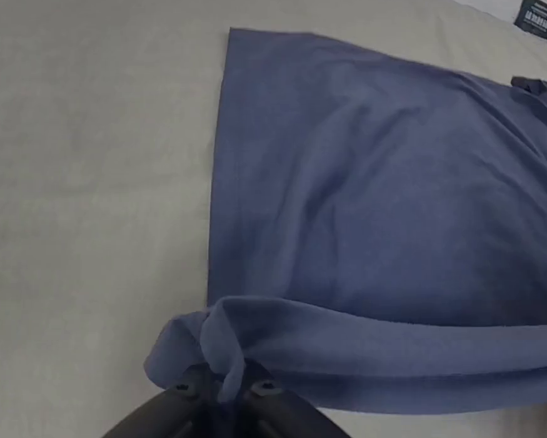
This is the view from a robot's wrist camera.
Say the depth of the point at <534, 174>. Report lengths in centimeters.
~33.2 cm.
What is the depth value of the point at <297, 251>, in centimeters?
~22.3 cm.
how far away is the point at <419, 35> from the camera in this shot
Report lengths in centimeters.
~51.5 cm.
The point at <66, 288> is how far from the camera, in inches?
~7.3 in.
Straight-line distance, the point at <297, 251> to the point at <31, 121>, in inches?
~10.3 in.
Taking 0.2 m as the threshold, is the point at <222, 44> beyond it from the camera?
Yep.
